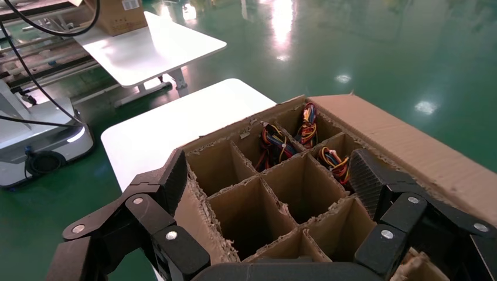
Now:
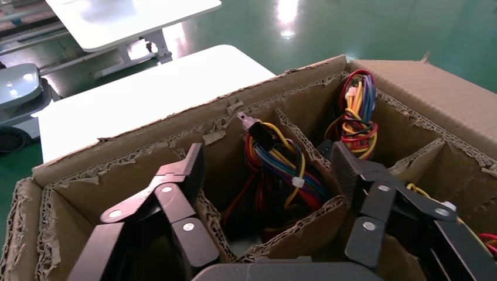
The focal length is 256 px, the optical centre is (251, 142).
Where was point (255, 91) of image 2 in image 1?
[261, 114]
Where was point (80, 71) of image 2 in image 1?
[101, 101]
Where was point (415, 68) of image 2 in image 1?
[342, 99]
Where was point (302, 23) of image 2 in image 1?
[294, 50]
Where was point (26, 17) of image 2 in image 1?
[60, 59]
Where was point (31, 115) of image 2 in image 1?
[68, 140]
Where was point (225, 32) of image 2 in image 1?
[226, 61]
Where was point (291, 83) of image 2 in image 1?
[278, 110]
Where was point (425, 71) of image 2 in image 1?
[347, 100]
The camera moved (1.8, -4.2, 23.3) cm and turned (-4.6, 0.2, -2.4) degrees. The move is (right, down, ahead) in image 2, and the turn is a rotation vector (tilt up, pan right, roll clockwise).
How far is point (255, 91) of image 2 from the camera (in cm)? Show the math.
Same point in image 1: (261, 114)
Lens distortion: small
Without the rotation = (261, 114) rotated by (4.6, -0.2, 2.4) degrees = (262, 93)
Shift in x = 262 - 255 = 7 px, too small to triangulate
Depth ≈ 19.7 cm
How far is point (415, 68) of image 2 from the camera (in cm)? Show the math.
Same point in image 1: (342, 99)
Lens distortion: small
Without the rotation = (342, 99) rotated by (4.6, -0.2, 2.4) degrees = (345, 82)
Shift in x = 345 - 415 = -70 px
Pixels from centre = 345 - 251 = 94 px
Depth = (focal length × move right - pixels from centre × move ahead) / shift = (256 × 1.8 - 94 × 23.3) / (-70) = (460.8 - 2190.2) / (-70) = -1729.4 / (-70) = 24.7 cm
